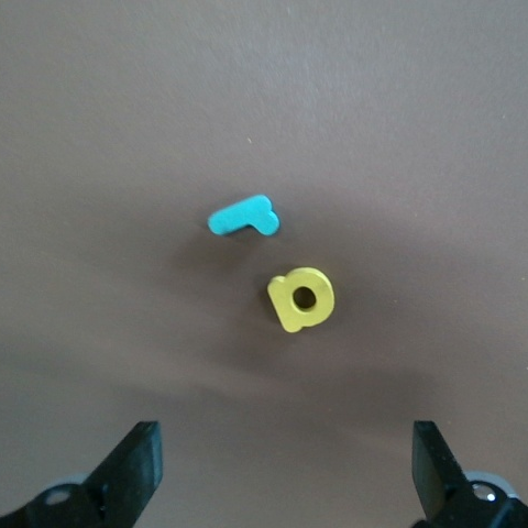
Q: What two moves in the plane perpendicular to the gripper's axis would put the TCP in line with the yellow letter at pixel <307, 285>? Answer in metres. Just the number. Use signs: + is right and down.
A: 0.007, -0.054
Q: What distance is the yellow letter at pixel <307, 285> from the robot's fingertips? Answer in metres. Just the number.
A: 0.058
